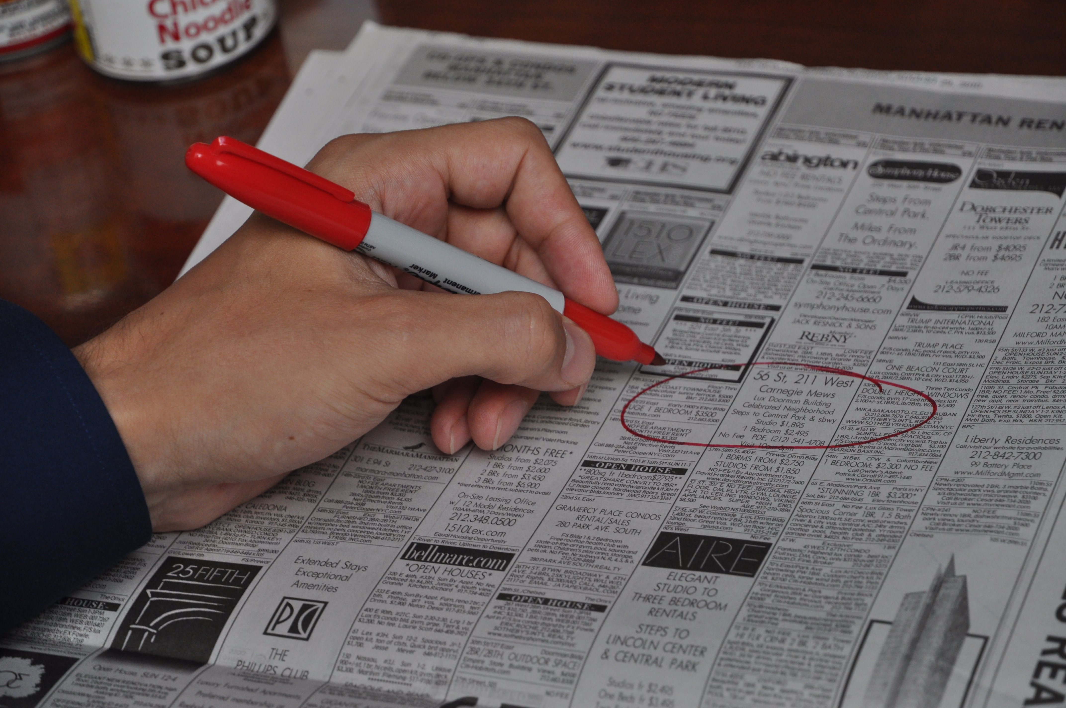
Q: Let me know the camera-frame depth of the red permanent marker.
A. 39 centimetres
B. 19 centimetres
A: A
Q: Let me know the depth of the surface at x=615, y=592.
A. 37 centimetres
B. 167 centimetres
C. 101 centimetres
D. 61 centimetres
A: A
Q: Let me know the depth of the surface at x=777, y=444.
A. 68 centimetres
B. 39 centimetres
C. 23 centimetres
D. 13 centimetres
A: B
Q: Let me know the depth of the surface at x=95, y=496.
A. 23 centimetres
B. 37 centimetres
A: B
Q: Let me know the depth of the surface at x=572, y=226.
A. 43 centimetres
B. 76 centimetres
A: A
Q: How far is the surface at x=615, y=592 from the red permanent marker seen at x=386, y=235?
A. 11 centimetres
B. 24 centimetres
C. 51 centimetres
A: A
